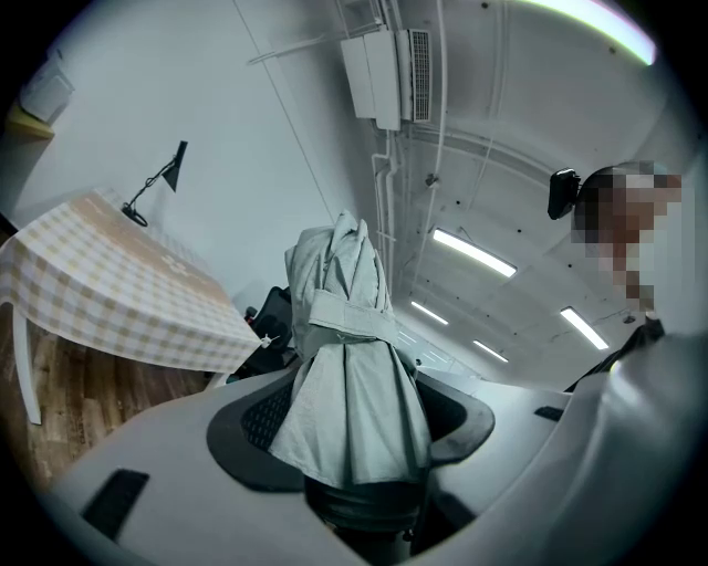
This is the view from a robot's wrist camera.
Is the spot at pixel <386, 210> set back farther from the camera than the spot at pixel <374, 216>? no
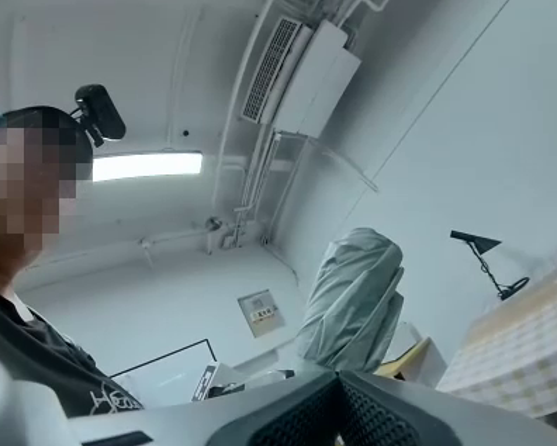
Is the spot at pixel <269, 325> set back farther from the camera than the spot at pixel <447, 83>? yes
